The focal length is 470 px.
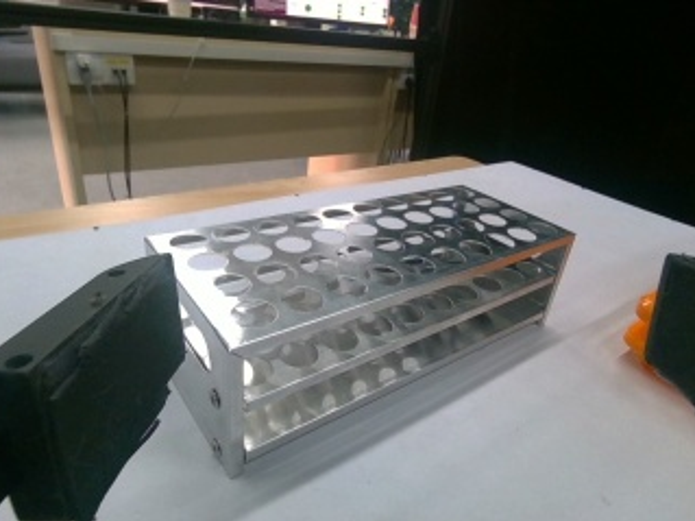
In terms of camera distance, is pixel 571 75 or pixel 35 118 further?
pixel 35 118

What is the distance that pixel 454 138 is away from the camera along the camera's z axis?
158.8cm

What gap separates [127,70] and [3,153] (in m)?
1.64

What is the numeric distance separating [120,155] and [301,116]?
2.147 feet

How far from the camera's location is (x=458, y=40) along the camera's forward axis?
147.8 cm

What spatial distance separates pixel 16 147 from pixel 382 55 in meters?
2.16

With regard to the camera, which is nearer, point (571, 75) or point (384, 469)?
point (384, 469)

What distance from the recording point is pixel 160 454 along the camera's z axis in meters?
0.22

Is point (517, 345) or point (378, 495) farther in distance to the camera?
point (517, 345)

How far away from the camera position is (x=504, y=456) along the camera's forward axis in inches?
9.21

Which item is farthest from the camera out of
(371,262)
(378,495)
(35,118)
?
(35,118)

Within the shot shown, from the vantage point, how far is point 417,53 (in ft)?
5.08

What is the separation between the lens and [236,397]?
0.622 ft

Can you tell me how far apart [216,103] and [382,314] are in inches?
60.96

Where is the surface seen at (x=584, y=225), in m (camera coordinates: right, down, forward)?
(0.273, -0.040, 0.533)

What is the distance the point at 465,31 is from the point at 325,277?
1.48 m

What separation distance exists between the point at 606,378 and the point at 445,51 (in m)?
1.43

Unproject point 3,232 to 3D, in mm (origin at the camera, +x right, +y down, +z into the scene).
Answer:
(-301, -25, 421)

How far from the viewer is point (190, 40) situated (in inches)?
56.90

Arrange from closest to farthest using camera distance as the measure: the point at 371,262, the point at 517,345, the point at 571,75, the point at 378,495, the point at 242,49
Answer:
the point at 378,495 → the point at 371,262 → the point at 517,345 → the point at 571,75 → the point at 242,49

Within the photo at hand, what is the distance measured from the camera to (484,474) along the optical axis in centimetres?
22.3

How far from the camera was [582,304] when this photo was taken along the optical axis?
375 millimetres

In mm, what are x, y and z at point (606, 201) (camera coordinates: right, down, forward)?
(345, -78, 616)
